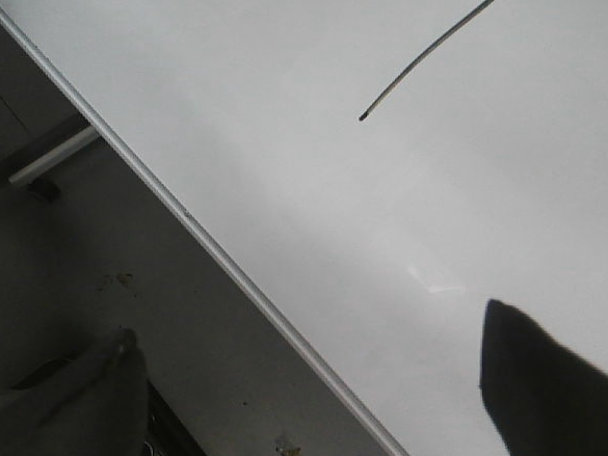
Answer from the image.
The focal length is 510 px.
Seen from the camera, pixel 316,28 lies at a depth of 0.355 m.
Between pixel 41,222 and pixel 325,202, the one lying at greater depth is pixel 41,222.
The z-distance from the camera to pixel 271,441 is 1.110 m.
